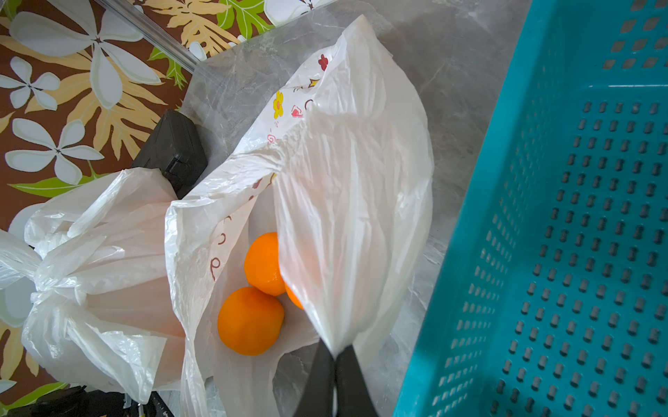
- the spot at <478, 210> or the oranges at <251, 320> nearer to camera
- the spot at <478, 210>
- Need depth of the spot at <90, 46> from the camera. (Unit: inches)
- approx. 22.3 in
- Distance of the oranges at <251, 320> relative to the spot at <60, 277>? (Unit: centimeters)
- approx. 22.5 cm
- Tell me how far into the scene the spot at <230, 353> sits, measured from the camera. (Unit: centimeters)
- approx. 26.0 cm
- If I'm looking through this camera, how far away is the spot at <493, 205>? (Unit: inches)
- approx. 5.3 in
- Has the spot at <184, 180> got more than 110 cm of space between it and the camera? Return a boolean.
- false
